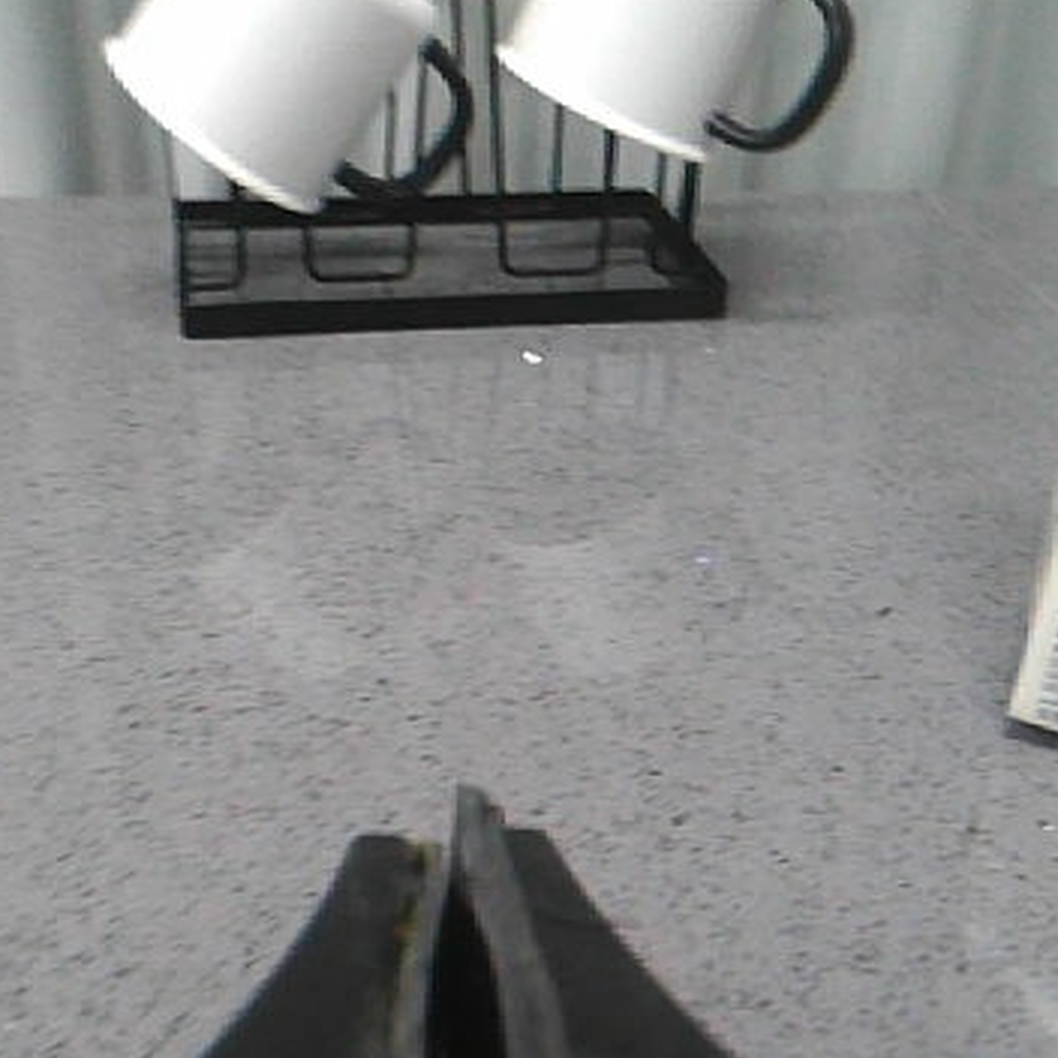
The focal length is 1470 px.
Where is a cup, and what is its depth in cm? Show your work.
Position in the image: (638, 31)
Opposite edges: (500, 48), (852, 48)
Size in pixels = 852 - 500 = 352 px
Actual size ~ 12.8 cm
Depth = focal length * actual size / size in pixels = 1470 * 12.8 / 352 = 53.5 cm
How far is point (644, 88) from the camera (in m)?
0.531
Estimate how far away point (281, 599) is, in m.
0.426
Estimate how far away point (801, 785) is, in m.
0.361
